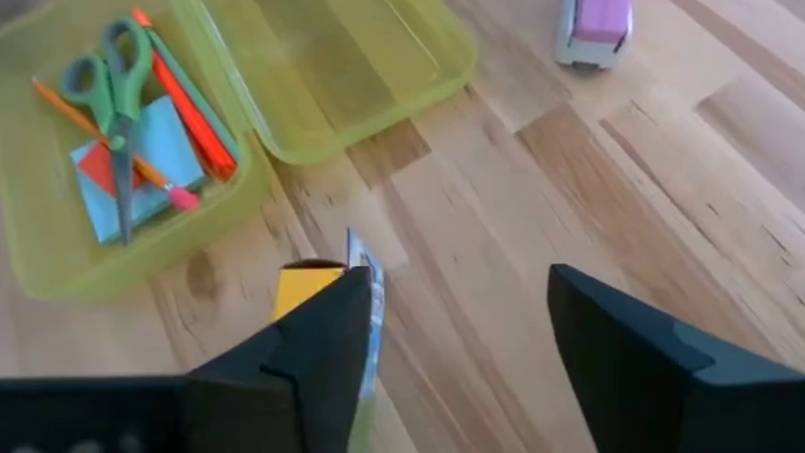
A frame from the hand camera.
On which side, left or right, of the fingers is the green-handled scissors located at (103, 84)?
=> left
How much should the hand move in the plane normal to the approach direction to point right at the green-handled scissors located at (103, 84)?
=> 8.9 inches left / 1.1 inches up
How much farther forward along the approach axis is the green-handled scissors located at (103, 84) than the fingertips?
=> 8.3 inches
